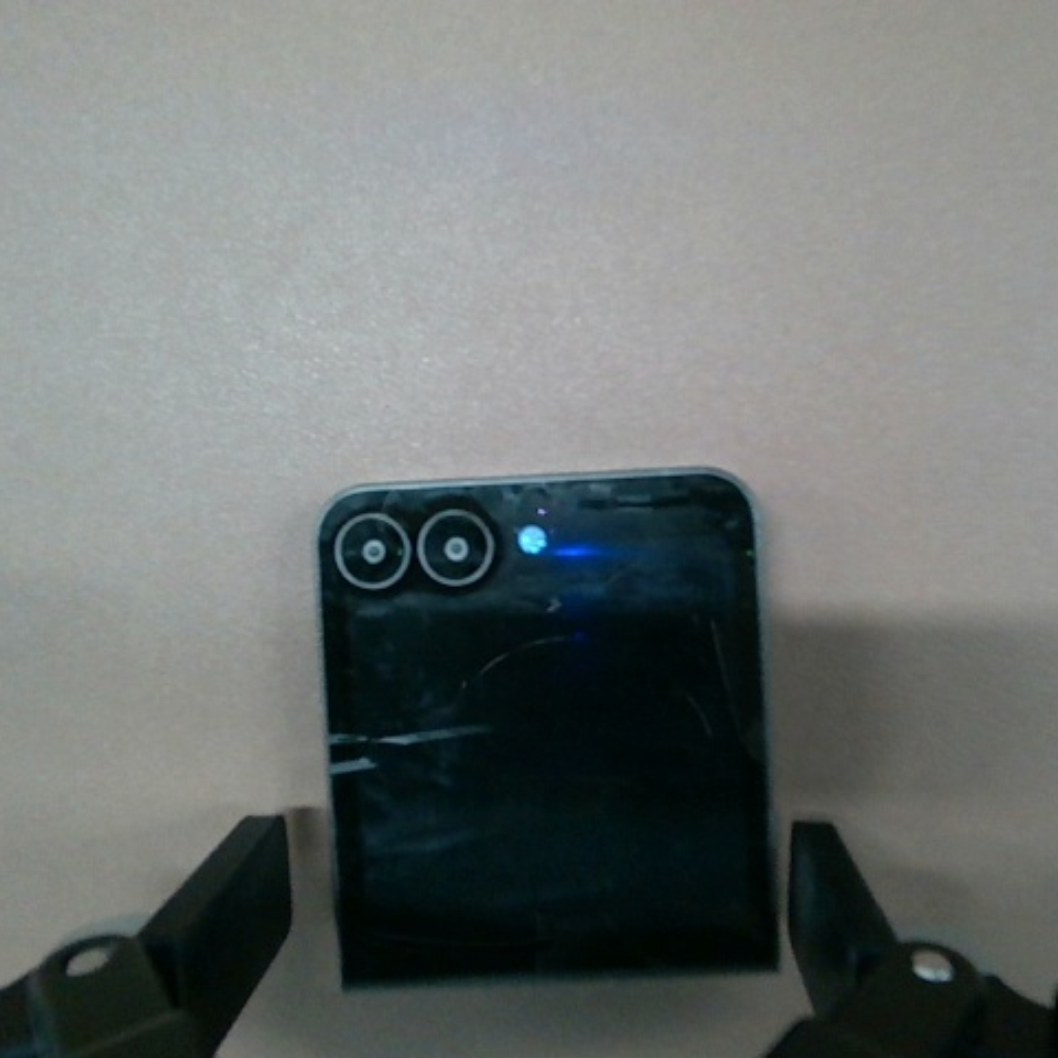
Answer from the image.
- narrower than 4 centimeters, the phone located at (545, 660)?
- no
